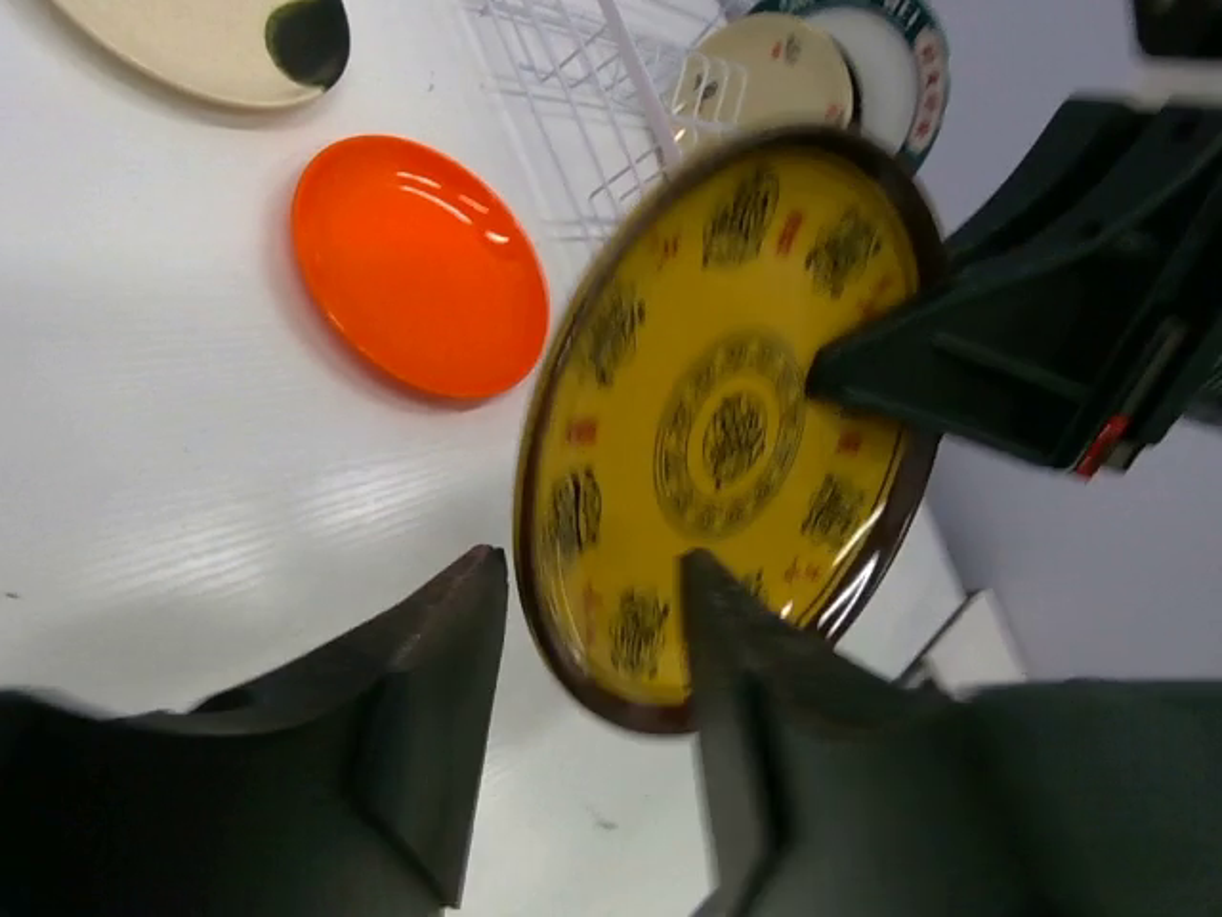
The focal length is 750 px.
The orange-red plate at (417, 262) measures 14.8 centimetres across.
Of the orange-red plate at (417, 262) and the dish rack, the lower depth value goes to the orange-red plate.
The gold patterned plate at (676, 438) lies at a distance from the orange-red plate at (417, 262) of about 26.9 centimetres.
